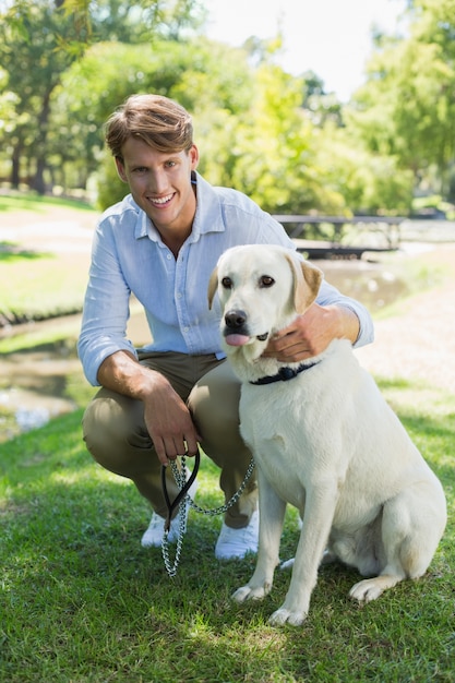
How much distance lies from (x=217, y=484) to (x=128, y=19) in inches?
1457

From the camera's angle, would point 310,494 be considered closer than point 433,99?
Yes

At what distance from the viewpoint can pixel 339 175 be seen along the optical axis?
20172 millimetres

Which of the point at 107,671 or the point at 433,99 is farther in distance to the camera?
the point at 433,99

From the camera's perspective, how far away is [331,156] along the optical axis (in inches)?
770

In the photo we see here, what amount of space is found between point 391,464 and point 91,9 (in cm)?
355

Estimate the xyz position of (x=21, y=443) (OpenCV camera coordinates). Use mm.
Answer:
(-1684, 833, 5676)

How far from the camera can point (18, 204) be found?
2898cm

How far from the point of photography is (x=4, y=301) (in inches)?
484

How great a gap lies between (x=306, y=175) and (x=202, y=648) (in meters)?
16.4

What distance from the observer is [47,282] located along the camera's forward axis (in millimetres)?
14125

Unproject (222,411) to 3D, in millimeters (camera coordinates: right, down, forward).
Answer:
(-21, 277, 2734)

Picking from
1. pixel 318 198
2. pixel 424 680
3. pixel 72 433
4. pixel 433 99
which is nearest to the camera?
pixel 424 680

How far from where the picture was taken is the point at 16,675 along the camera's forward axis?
2.07 meters

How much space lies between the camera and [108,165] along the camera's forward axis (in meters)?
17.8

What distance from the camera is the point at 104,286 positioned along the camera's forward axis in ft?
9.89

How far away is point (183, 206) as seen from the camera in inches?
114

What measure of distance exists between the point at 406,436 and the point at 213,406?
745mm

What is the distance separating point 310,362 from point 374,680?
98cm

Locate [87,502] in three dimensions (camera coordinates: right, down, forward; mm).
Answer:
(-723, 833, 3598)

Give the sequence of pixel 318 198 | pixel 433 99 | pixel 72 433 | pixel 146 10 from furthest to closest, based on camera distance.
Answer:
pixel 433 99 → pixel 318 198 → pixel 72 433 → pixel 146 10

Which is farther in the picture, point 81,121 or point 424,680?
point 81,121

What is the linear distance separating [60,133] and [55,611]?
41.6m
